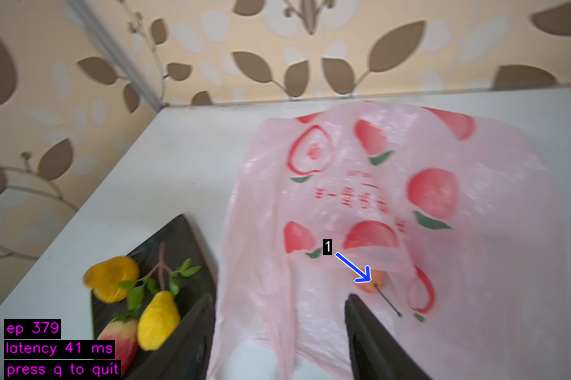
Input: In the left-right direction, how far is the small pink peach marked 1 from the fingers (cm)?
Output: 11.3 cm to the right
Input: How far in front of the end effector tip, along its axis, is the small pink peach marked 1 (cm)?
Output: about 12.4 cm
